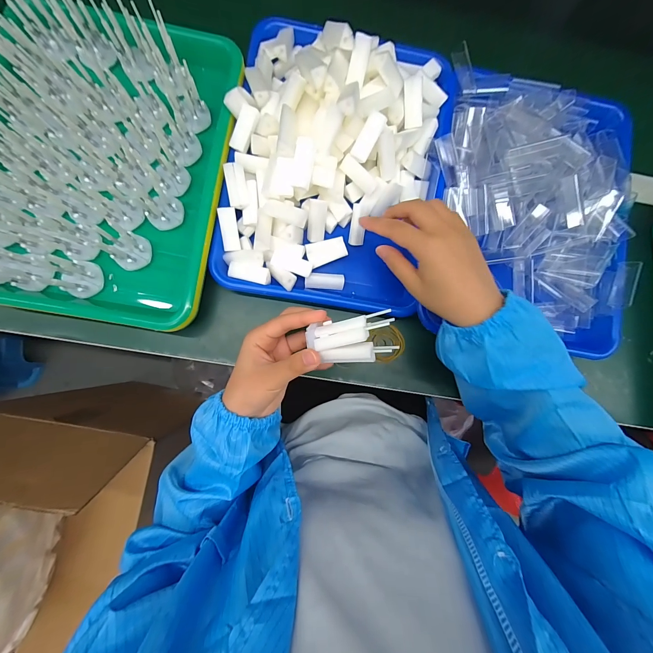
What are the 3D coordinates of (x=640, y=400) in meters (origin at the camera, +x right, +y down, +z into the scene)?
(0.406, 0.095, 0.393)

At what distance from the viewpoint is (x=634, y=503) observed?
22.5cm

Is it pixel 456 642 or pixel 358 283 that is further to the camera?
pixel 358 283

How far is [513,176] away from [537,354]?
0.702ft

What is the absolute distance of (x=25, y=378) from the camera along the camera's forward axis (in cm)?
97.1

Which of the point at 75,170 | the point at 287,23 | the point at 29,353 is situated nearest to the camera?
the point at 75,170

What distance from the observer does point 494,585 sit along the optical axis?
0.672 ft

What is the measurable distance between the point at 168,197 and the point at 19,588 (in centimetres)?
58.6

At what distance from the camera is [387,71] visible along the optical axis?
312 mm

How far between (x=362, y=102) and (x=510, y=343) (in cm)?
27.6

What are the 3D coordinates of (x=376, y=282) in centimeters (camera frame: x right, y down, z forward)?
(6.2, -5.4, 37.2)

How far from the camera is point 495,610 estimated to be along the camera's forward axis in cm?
19.1

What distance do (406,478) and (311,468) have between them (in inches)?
4.60

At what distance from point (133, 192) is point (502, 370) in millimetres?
408

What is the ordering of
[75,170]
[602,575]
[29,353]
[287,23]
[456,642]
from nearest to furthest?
[456,642], [602,575], [75,170], [287,23], [29,353]

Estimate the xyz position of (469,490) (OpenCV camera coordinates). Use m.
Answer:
(0.134, 0.154, 0.285)

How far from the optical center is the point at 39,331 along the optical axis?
33.9cm

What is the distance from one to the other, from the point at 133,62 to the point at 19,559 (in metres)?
0.657

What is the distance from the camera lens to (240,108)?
327 millimetres

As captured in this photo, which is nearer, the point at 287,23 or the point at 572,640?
the point at 572,640

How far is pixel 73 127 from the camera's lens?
0.313 meters

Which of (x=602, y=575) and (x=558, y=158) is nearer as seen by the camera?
(x=602, y=575)

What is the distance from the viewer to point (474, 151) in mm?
343
